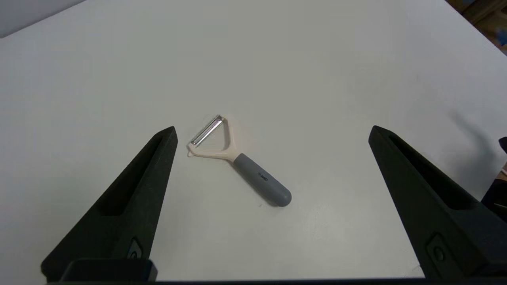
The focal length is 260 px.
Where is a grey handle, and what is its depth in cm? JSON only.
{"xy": [263, 181], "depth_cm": 30.9}
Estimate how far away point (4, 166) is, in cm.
29.1
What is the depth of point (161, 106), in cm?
34.1
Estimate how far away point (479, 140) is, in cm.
39.8
